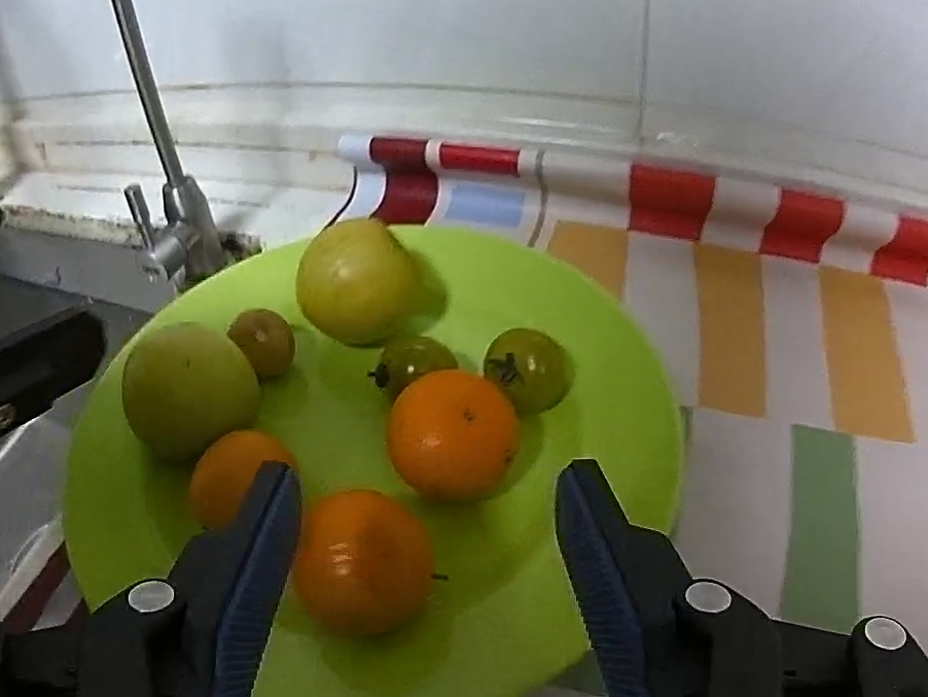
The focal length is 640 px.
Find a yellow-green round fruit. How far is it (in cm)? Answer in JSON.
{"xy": [187, 383], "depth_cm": 19.7}
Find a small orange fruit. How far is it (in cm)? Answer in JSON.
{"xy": [364, 564], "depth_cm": 14.8}
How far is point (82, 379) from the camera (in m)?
0.131
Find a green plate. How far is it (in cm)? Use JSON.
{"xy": [496, 629], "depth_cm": 15.6}
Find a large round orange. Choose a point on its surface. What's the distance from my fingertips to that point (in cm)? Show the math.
Where the fingertips would meet: pixel (432, 479), depth ≈ 12.9 cm
Large round orange: pixel (456, 433), depth ≈ 18.1 cm
Forward = object depth - fingertip depth = 18.1 - 12.9 = 5.2 cm
Right of the fingertips ≈ 0.7 cm
Down from the fingertips ≈ 0.1 cm
Total distance = √(forward² + right² + down²) = √(5.2² + 0.7² + 0.1²) = 5.2 cm
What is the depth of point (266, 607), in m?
0.090
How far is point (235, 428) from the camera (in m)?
0.206
